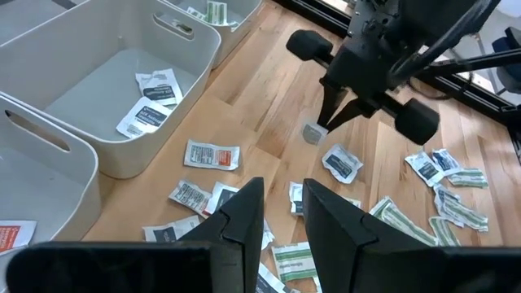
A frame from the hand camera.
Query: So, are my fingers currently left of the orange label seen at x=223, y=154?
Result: No
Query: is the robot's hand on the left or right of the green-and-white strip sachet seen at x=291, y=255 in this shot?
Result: Left
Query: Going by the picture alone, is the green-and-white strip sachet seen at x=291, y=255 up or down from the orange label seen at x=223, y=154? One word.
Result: Down
